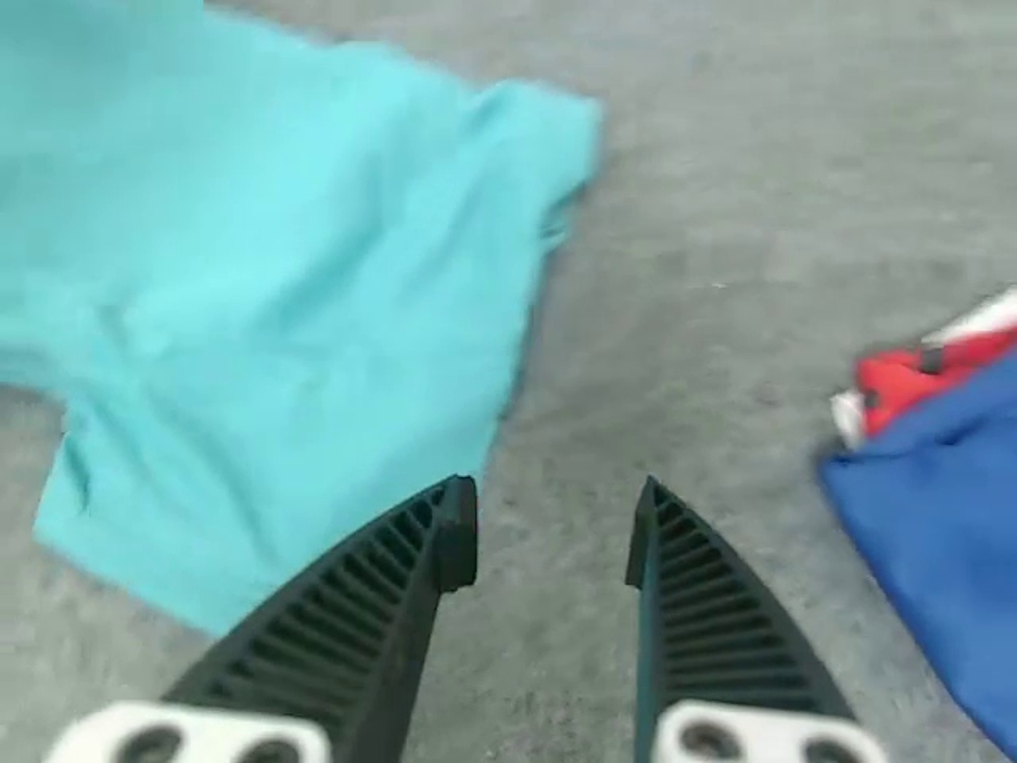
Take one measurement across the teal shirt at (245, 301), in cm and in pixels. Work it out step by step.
True size ≈ 20.2 cm
Endpoints: (171, 612), (308, 41)
Size in the image = √((308 - 171)² + (612 - 41)²) = 587 px
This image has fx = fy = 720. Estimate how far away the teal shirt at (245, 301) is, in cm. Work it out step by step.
Distance = focal length · true size / size in the image = 720 · 20.2 / 587 = 24.8 cm
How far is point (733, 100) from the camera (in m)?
0.300
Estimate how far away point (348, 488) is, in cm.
24.1
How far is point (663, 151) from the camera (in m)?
0.289
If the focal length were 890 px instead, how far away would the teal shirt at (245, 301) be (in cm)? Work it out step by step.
Distance = focal length · true size / size in the image = 890 · 20.2 / 587 = 30.6 cm
